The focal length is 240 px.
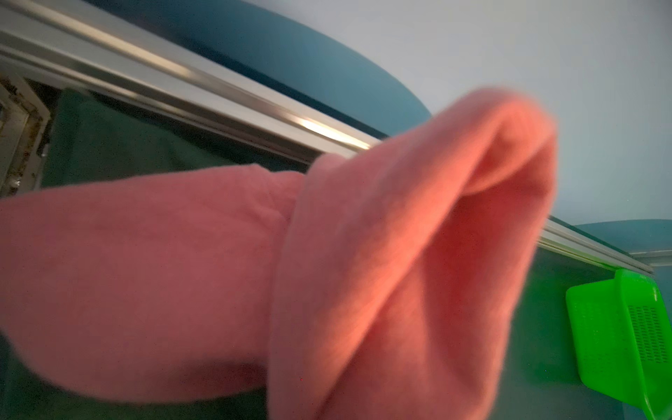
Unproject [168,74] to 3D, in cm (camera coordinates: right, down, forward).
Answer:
(-9.2, -7.5, 13.1)

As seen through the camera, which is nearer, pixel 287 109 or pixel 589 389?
pixel 287 109

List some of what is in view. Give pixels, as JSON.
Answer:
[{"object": "green perforated basket", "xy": [618, 338]}]

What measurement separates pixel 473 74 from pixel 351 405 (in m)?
0.200

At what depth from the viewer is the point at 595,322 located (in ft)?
1.564

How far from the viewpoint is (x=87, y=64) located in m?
0.116

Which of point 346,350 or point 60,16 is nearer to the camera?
point 346,350

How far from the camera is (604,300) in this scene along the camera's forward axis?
0.468 meters

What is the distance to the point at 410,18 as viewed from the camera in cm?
13.4

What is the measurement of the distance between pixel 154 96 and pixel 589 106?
31.5 cm

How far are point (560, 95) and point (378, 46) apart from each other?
5.82 inches

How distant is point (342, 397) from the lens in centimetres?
6.8

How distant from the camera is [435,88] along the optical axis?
0.593 feet

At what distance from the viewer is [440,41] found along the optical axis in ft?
0.477

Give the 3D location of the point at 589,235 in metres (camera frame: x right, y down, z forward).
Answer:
(0.562, 0.034, 0.515)

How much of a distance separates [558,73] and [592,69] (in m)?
0.019

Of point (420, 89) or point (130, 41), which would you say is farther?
point (420, 89)

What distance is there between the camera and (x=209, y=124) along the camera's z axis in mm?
148
